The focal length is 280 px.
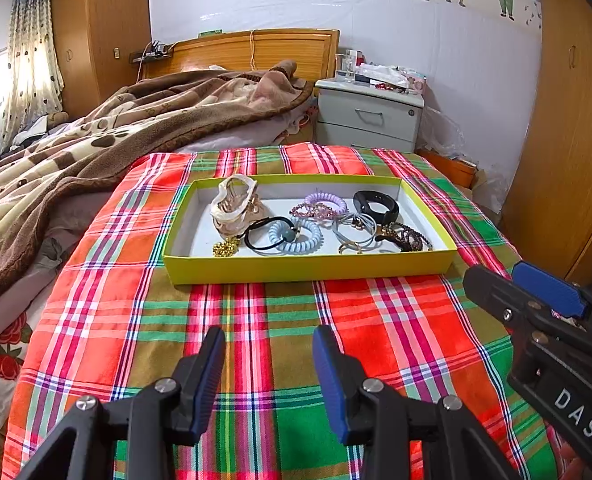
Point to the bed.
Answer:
(262,322)

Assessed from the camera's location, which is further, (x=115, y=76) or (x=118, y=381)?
(x=115, y=76)

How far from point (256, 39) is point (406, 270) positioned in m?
1.545

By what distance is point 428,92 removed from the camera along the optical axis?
1.140 meters

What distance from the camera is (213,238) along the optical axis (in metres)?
0.283

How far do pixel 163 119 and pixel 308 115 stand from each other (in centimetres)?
62.8

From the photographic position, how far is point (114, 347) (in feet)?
0.565

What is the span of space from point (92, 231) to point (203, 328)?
0.743 feet

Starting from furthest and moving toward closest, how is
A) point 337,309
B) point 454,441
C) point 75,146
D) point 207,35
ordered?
point 207,35, point 75,146, point 337,309, point 454,441

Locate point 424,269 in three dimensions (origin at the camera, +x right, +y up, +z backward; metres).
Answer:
(0.130, -0.027, -0.253)

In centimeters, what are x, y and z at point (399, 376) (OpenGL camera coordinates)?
(7.9, -9.9, -17.5)

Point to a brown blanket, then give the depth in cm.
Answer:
(61, 152), 61.8 cm

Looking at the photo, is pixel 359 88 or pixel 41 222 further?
pixel 359 88

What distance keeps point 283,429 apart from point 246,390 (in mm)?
38

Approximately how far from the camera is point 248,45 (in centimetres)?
126.3

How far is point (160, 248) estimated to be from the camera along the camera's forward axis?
26.9 centimetres

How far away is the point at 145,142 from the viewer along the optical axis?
1.751 ft

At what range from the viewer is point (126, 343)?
0.178 m

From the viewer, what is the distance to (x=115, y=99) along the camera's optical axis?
1044mm

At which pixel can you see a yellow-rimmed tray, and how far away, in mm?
[307,268], 232 mm
